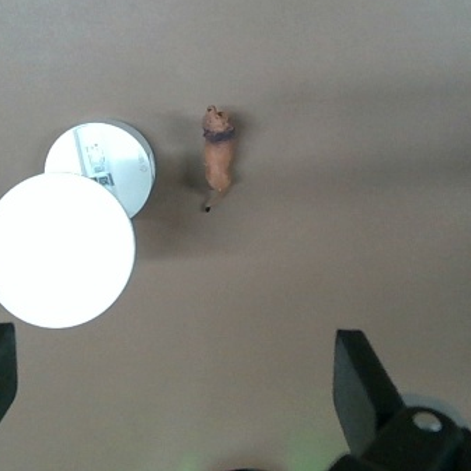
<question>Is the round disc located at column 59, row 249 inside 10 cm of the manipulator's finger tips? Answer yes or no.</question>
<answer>no</answer>
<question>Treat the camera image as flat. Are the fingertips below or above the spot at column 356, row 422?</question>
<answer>above</answer>
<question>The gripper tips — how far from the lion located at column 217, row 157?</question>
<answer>~16 in</answer>
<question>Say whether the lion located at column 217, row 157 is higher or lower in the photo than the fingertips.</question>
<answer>higher</answer>
